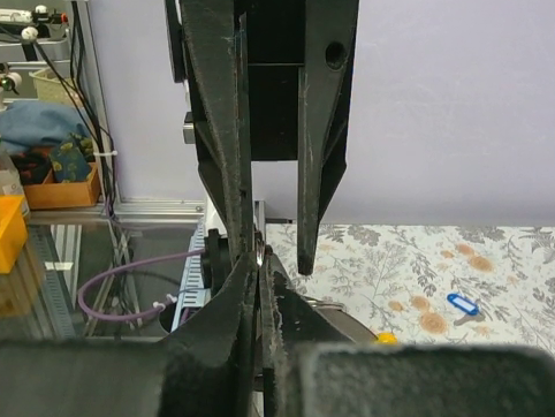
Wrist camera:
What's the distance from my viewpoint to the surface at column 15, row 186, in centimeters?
Estimated at 75.9 cm.
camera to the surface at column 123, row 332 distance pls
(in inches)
It's 23.9 in away.
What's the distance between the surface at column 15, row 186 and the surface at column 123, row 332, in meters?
0.354 m or so.
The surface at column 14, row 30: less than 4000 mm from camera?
yep
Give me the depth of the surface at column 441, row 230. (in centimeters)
Roughly 84.0 cm.
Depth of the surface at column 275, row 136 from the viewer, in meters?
Depth: 0.214 m.
